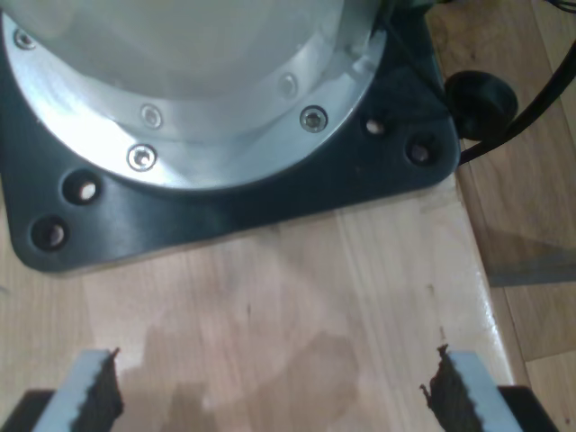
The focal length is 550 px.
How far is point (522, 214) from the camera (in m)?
0.892
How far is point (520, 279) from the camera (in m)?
0.877
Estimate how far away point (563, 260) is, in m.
0.883
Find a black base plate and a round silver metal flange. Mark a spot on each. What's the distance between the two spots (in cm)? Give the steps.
Black base plate: at (132, 220), depth ≈ 17.4 cm
Round silver metal flange: at (196, 157), depth ≈ 16.6 cm
Gap across the image ≈ 2.8 cm
Depth gap = 17.4 − 16.6 = 0.8 cm
Distance = √(gap across the image² + depth gap²) = √(2.8² + 0.8²) = 2.9 cm
